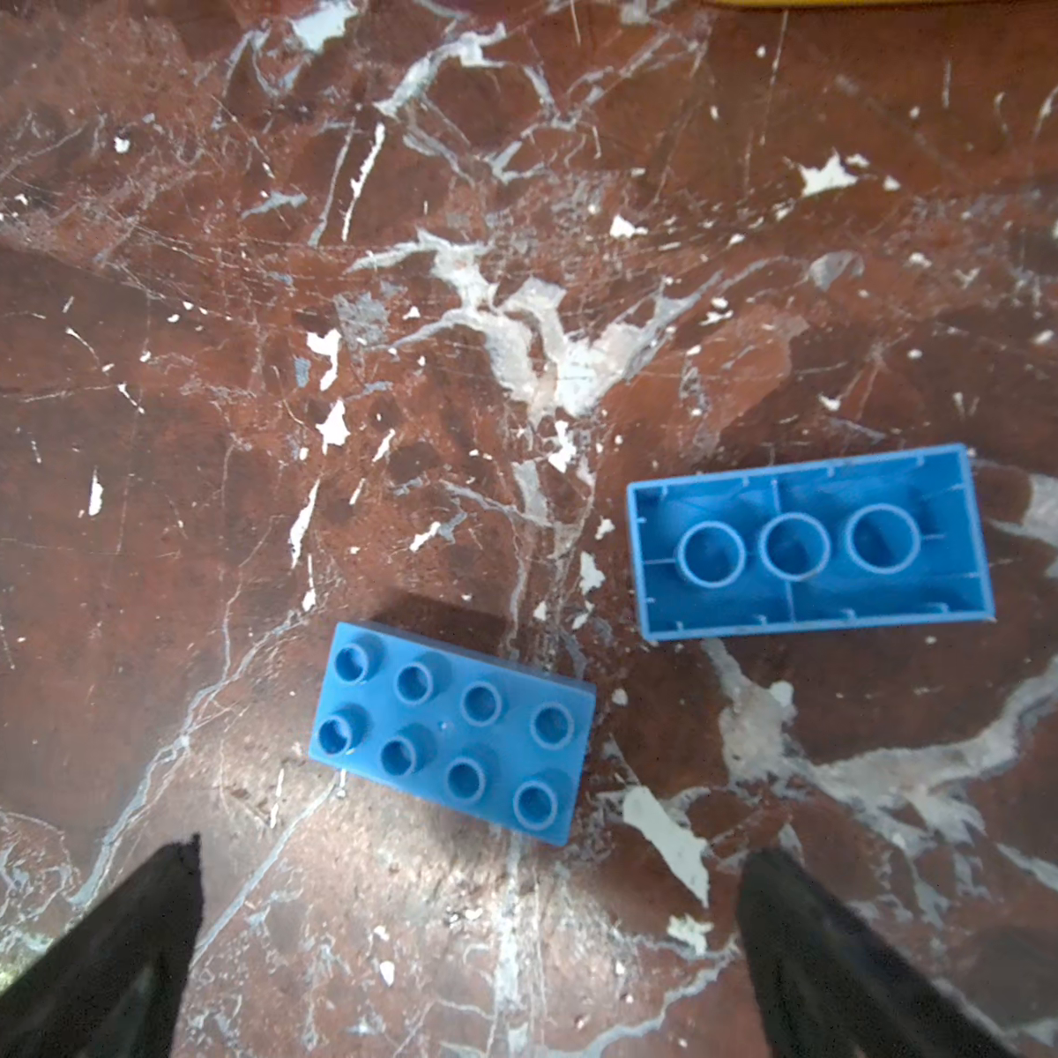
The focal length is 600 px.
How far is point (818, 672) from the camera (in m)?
0.138
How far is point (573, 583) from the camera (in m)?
0.153
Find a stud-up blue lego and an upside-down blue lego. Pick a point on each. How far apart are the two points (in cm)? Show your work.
Stud-up blue lego: at (453, 741), depth ≈ 13.6 cm
Upside-down blue lego: at (810, 540), depth ≈ 12.3 cm
Offset across the image ≈ 8.5 cm
Depth offset = 13.6 - 12.3 = 1.3 cm
Distance = √(offset across the image² + depth offset²) = √(8.5² + 1.3²) = 8.6 cm
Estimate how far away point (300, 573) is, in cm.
17.1
